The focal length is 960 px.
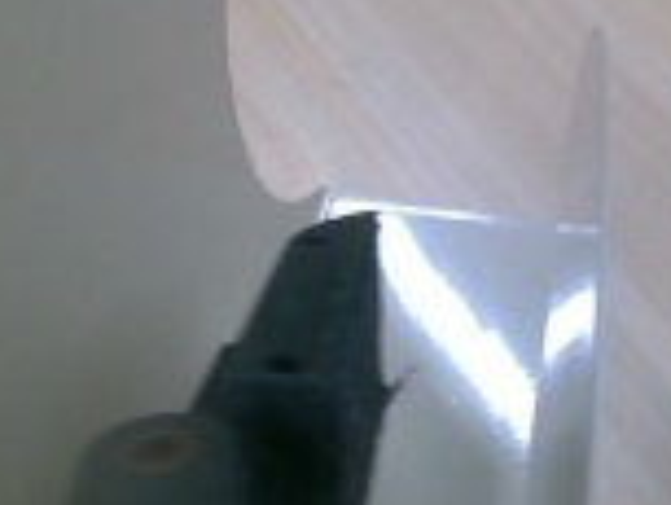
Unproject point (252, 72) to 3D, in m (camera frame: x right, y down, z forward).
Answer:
(-0.025, -0.057, 0.308)

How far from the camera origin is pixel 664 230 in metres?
0.261

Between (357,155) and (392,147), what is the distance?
1.1cm

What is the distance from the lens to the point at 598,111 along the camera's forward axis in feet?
0.911

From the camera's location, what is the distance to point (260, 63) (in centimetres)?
31.0

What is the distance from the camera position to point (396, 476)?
24.1 centimetres

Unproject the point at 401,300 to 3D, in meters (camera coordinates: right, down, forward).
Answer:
(0.019, 0.013, 0.263)

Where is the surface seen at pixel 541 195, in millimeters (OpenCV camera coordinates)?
(60, -17, 272)

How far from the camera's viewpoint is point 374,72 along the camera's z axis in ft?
0.989

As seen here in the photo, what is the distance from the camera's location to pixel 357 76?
30.2 cm

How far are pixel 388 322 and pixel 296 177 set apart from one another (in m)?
0.055

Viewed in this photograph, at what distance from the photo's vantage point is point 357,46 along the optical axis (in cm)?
30.7

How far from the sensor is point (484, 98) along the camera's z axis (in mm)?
291

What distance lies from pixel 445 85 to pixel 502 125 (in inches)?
0.92

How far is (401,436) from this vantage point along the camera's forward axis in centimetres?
24.5
